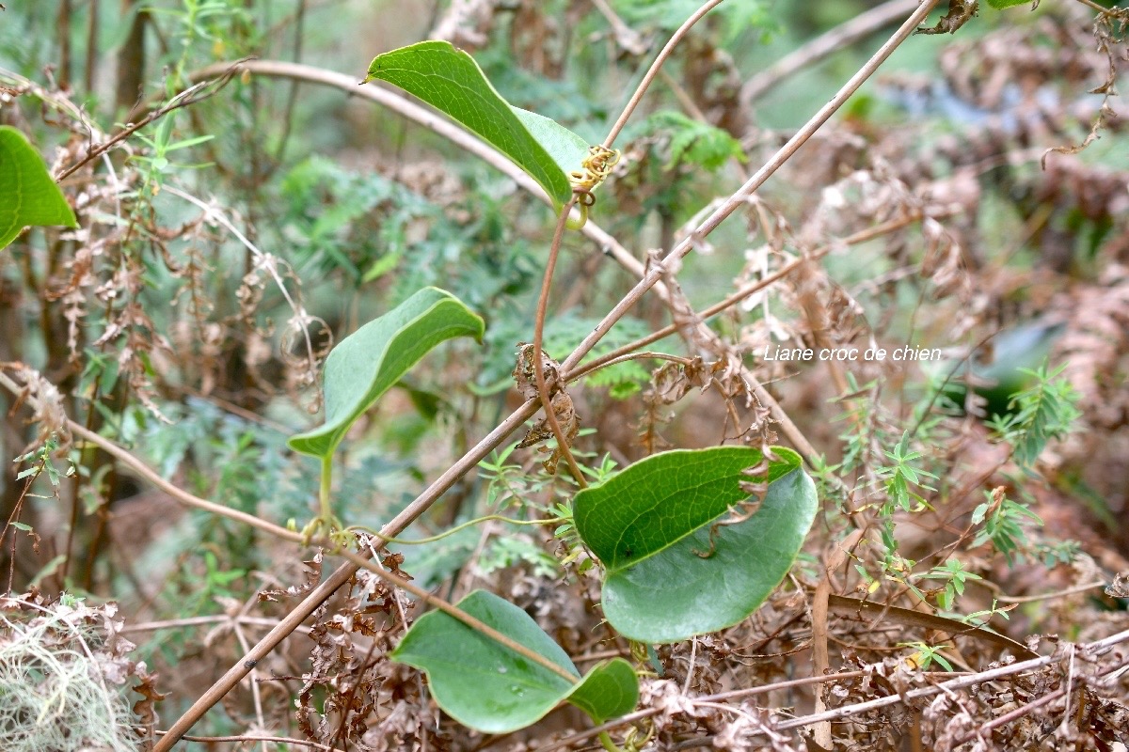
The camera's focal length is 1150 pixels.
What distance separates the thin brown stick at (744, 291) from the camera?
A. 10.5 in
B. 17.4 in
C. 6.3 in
B
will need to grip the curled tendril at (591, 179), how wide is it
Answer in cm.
1.1 cm
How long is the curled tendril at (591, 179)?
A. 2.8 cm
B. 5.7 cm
A
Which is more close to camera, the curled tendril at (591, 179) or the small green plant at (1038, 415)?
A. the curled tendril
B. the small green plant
A
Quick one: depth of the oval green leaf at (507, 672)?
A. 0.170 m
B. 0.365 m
B
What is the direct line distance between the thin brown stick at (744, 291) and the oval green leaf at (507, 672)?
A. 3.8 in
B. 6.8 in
B
